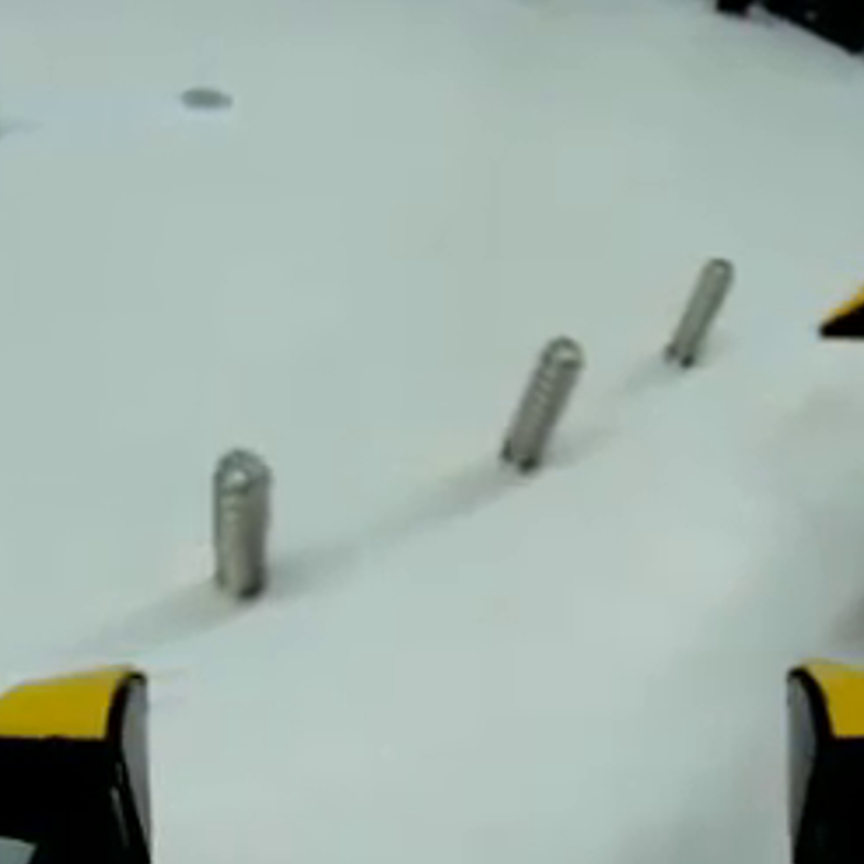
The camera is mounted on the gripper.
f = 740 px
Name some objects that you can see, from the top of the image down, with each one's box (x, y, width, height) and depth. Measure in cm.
silver metal cylinder: [665, 259, 70, 108], 32.9 cm
silver metal cylinder: [500, 336, 84, 136], 27.2 cm
silver metal cylinder: [213, 451, 60, 147], 17.9 cm

